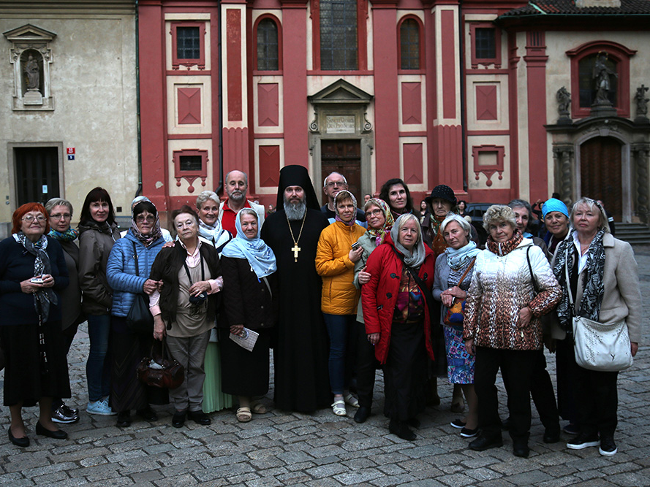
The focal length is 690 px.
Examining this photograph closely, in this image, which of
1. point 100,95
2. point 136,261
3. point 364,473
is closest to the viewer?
point 364,473

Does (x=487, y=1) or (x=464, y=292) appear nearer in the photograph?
(x=464, y=292)

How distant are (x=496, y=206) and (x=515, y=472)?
1852mm

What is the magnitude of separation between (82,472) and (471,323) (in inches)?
116

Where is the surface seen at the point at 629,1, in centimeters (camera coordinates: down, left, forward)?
(-896, -1125, 2583)

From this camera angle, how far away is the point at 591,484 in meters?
4.48

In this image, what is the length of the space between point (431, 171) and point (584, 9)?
25.5 feet

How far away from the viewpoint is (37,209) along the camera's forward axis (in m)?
5.46

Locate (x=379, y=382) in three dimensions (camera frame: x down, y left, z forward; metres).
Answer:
(1.46, -0.57, 7.32)

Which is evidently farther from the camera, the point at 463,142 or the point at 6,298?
the point at 463,142

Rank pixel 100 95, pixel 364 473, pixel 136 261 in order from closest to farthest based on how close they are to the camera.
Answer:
pixel 364 473 → pixel 136 261 → pixel 100 95

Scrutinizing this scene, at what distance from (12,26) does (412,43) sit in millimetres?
13774

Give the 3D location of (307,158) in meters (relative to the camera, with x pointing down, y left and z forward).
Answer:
(-2.98, 0.62, 24.43)

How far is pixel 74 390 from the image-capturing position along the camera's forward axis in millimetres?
6859

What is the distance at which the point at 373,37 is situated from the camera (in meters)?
24.3

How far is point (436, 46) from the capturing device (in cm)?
2425

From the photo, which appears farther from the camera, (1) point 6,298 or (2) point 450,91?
(2) point 450,91

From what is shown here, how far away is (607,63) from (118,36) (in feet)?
57.3

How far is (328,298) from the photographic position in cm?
622

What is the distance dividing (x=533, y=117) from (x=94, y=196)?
70.1 feet

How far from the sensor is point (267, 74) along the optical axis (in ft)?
79.3

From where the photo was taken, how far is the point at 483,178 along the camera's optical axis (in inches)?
993

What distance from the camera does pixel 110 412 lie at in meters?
6.11
